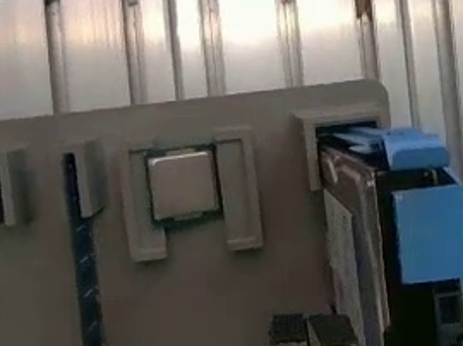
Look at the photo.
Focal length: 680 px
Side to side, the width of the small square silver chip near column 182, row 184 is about 1.2in.
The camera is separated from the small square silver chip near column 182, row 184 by 13.0in.
